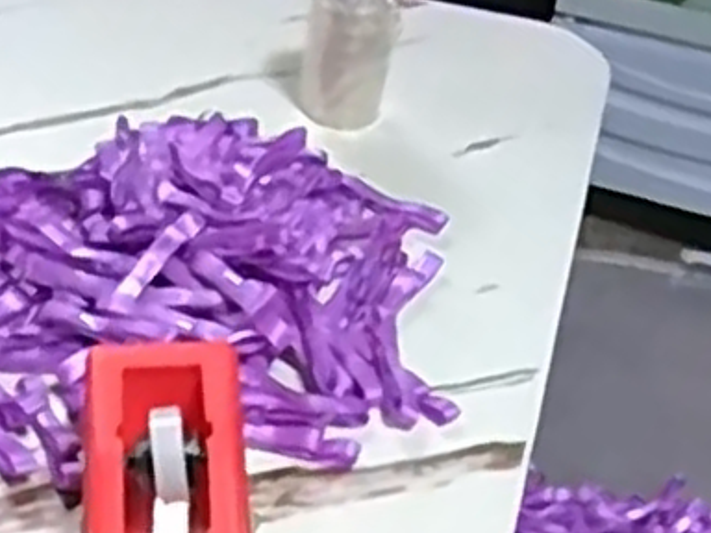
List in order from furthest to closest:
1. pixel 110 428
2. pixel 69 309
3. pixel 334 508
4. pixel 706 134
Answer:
pixel 706 134 > pixel 69 309 > pixel 334 508 > pixel 110 428

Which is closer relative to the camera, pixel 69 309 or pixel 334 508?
pixel 334 508

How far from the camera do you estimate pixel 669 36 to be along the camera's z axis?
5.528ft

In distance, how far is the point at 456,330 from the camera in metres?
0.585

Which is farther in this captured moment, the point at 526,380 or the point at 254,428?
the point at 526,380

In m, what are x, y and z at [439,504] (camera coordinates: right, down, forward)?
(0.035, 0.099, 0.500)

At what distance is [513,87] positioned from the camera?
0.771 metres

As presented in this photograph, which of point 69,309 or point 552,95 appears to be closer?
point 69,309

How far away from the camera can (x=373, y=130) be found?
728 mm

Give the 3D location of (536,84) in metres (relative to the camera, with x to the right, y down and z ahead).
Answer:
(0.115, -0.116, 0.771)

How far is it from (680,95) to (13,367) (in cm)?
134.9

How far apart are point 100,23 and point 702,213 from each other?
1177 millimetres

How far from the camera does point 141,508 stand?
15.90 inches

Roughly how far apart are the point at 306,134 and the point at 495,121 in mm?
131

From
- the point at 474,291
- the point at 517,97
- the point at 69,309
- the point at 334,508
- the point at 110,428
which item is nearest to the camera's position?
the point at 110,428

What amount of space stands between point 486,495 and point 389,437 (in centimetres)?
4.9

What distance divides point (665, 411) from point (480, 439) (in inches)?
34.28

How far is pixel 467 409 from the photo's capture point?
54.2 cm

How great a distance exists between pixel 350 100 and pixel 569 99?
5.65 inches

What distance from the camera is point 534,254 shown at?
642mm

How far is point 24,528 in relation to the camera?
1.545 feet

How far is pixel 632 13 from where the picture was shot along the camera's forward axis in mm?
1692

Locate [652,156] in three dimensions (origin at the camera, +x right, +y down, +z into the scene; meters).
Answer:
(0.424, -0.157, 1.736)
